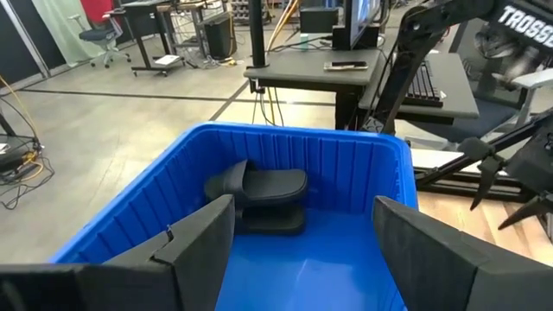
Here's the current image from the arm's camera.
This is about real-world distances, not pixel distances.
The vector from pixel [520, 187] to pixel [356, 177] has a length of 38.6 centimeters.
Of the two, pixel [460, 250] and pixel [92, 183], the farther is pixel [92, 183].
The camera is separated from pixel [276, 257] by 54.0 centimeters.
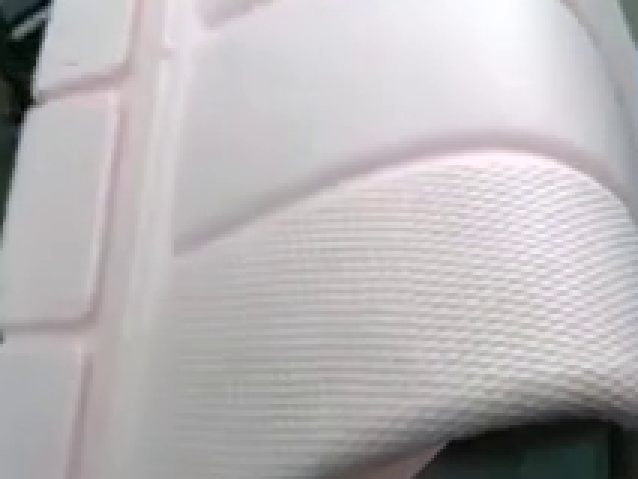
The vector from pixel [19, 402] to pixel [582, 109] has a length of 5.6 centimeters.
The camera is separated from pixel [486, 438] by 7.2 centimeters.
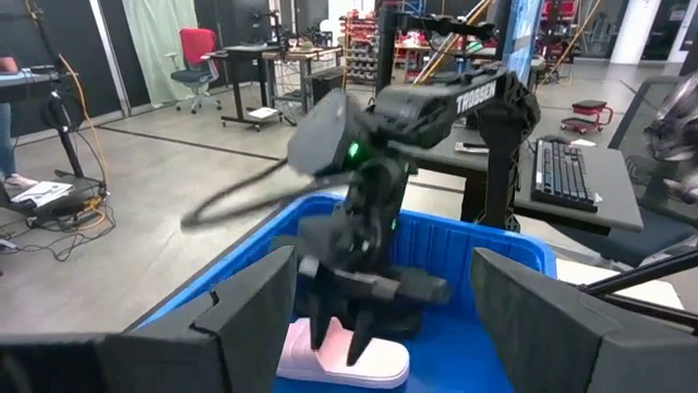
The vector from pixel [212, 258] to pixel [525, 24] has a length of 196.9 centimeters.
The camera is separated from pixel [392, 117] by 34.4 centimeters.
